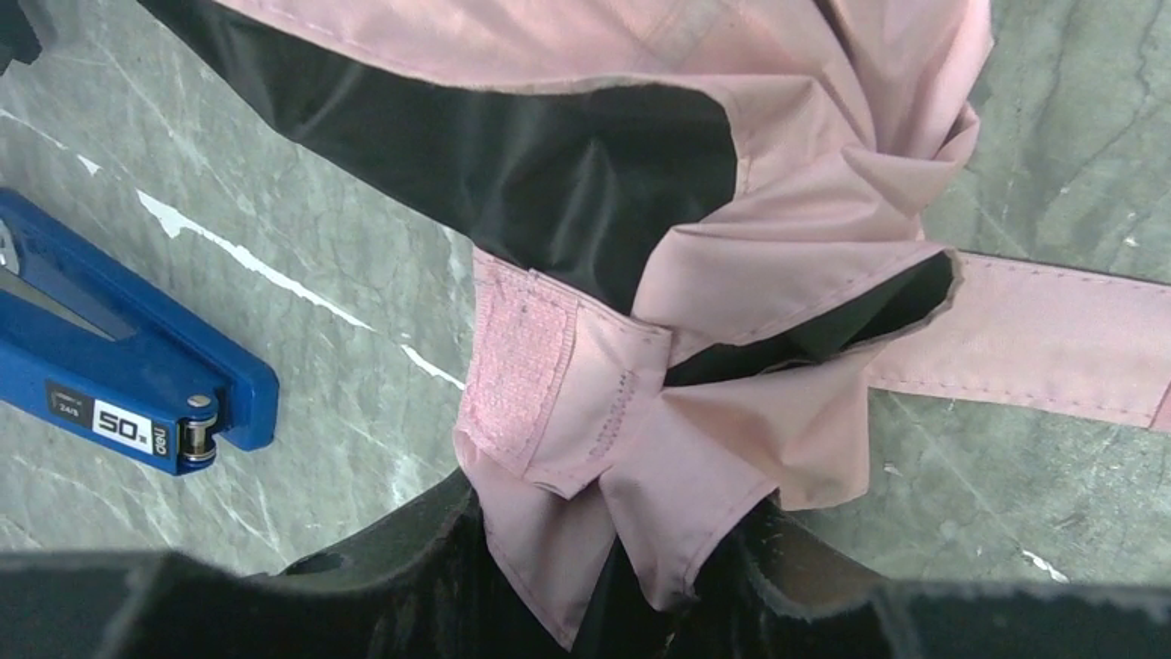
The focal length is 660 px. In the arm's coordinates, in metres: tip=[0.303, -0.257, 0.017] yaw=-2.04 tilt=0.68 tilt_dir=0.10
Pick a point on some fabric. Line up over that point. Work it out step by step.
Fabric: pixel (732, 136)
Going straight down, the gripper lands at: (637, 420)
Offset right in the image ≈ 0.036 m
Offset up in the image ≈ 0.065 m
Image right, in the arm's axes = (cos(yaw), sin(yaw)) = (cos(-2.04), sin(-2.04)) = (-0.452, -0.892)
Image up, in the arm's axes = (-sin(yaw), cos(yaw)) = (0.892, -0.452)
Move = offset right × image right + offset up × image up = 0.036 × (-0.452, -0.892) + 0.065 × (0.892, -0.452) = (0.042, -0.061) m
New position = tip + move = (0.303, -0.257) + (0.042, -0.061) = (0.345, -0.318) m
Distance to move = √(0.042² + (-0.061)²) = 0.074 m
Lined up already (within 0.02 m)? 0.074 ≥ 0.02, so no
